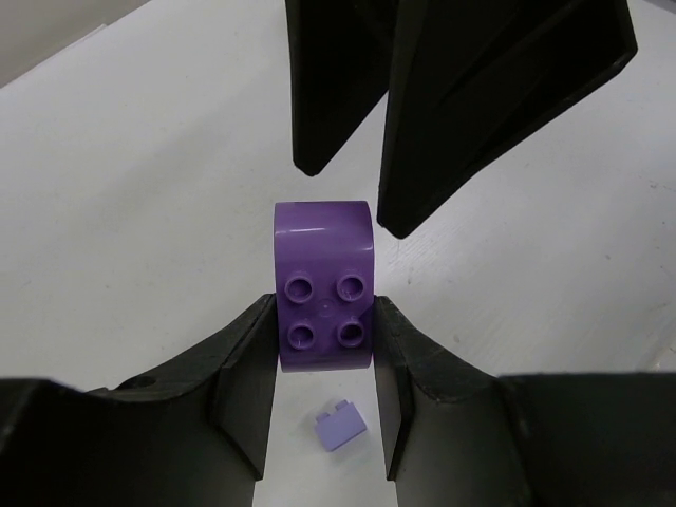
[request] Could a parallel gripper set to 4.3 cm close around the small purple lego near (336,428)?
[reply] Yes
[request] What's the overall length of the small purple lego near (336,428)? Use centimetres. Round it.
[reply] It comes to about 3 cm.
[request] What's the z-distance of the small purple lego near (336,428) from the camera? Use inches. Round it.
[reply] Estimated at 11 in.
